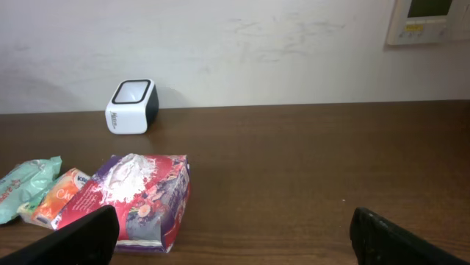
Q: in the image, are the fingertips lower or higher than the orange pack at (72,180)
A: Lower.
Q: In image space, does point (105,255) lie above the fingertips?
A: No.
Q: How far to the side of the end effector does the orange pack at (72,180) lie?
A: Left: 213 mm.
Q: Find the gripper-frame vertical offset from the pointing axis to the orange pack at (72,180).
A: Down: 117 mm.
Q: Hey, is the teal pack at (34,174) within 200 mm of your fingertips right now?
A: No.
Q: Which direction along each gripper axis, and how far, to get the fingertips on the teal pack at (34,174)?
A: Left: 292 mm, down: 129 mm, forward: 215 mm.
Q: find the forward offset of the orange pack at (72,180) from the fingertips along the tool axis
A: 184 mm.
